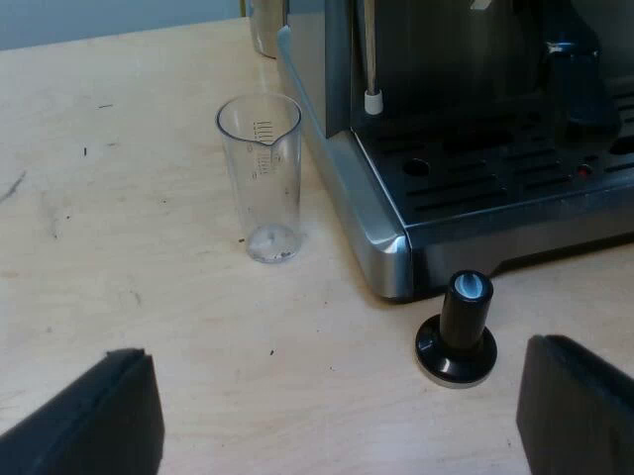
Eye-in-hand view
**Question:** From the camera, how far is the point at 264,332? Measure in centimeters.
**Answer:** About 39.3 cm

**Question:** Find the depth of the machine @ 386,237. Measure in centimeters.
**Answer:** About 37.7 cm

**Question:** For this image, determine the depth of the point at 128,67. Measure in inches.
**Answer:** About 24.3 in

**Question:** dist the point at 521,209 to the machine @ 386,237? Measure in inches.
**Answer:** About 3.6 in

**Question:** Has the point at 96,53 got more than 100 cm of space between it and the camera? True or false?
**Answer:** False

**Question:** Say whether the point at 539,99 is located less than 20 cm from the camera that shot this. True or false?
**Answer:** False

